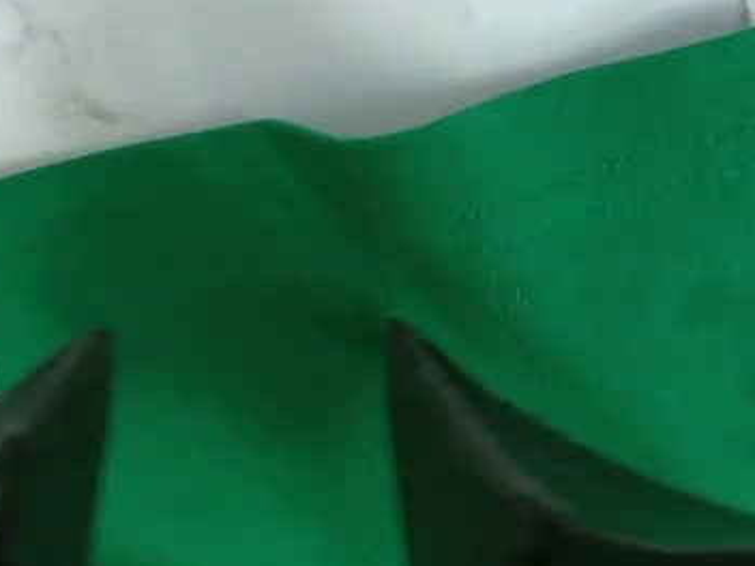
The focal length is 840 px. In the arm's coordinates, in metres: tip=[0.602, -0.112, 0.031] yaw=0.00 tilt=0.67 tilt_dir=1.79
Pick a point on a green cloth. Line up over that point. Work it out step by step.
Green cloth: at (631, 241)
Where the gripper would land: (252, 328)
Offset right in the image ~ 0.065 m
Offset up in the image ~ 0.019 m
Image right, in the arm's axes = (cos(yaw), sin(yaw)) = (cos(0.00), sin(0.00)) = (1.000, 0.000)
Image up, in the arm's axes = (-sin(yaw), cos(yaw)) = (0.000, 1.000)
Move = offset right * image right + offset up * image up = 0.065 * (1.000, 0.000) + 0.019 * (0.000, 1.000) = (0.065, 0.019) m
New position = tip + move = (0.602, -0.112) + (0.065, 0.019) = (0.667, -0.093) m
Length of the move = sqrt(0.065**2 + 0.019**2) = 0.068 m
Lined up before moving (within 0.02 m)? 0.068 >= 0.02, so no
